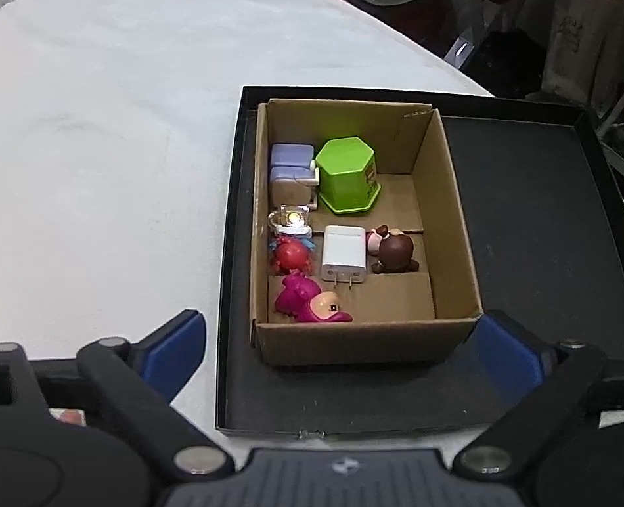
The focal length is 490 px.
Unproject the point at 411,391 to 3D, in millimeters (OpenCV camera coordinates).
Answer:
(79, 113, 379)

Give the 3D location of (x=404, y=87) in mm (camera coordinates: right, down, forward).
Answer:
(108, -192, 538)

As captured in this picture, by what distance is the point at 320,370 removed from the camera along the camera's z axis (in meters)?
0.384

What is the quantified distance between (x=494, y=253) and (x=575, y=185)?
0.490ft

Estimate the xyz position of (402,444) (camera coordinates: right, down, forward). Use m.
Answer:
(0.068, 0.150, 0.357)

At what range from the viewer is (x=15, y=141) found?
1.542ft

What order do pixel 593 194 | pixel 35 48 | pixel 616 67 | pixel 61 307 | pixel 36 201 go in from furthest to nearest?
1. pixel 616 67
2. pixel 35 48
3. pixel 593 194
4. pixel 36 201
5. pixel 61 307

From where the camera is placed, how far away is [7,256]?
15.87 inches

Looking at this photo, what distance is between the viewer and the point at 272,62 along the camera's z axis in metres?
0.550

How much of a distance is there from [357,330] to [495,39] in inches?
32.78

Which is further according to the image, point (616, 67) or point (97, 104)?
point (616, 67)

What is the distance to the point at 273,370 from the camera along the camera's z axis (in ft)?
1.245

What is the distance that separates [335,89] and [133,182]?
0.226m

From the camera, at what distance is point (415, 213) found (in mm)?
445

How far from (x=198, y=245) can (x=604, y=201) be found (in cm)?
43.3

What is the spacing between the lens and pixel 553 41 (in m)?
0.734

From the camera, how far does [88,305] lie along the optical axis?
15.30 inches

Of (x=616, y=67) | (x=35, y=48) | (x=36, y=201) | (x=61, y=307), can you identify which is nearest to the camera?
(x=61, y=307)

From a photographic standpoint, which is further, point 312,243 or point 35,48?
point 35,48

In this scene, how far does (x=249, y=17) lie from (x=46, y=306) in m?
0.443

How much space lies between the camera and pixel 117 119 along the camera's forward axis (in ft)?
1.611

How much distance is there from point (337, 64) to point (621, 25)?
1.686 feet
